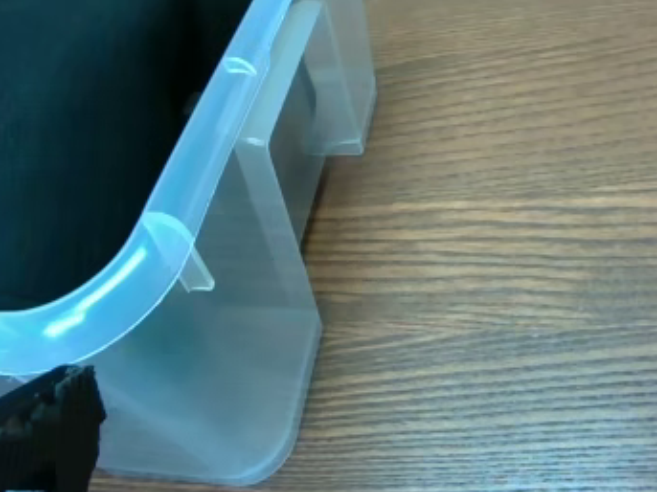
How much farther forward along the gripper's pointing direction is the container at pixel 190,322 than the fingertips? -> 6.5 centimeters.
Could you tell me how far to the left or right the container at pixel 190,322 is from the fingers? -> Roughly 5.4 centimeters to the left.
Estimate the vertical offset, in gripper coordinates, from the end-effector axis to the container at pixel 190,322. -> You'd move 3.6 centimeters down.
